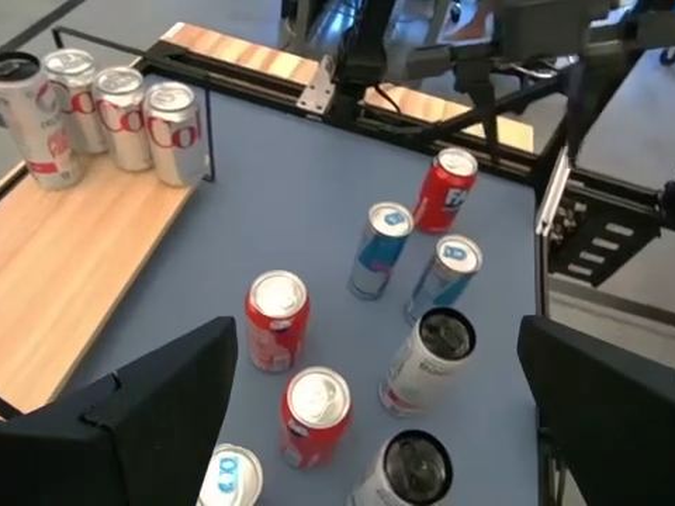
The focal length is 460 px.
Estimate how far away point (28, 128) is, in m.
0.503
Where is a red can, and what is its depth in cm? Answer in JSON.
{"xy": [449, 182], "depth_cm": 62.1}
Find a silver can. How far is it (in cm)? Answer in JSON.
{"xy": [20, 90], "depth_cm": 46.8}
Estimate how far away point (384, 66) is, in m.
0.715
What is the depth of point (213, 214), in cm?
65.8
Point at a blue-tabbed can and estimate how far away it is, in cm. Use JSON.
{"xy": [390, 225], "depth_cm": 51.6}
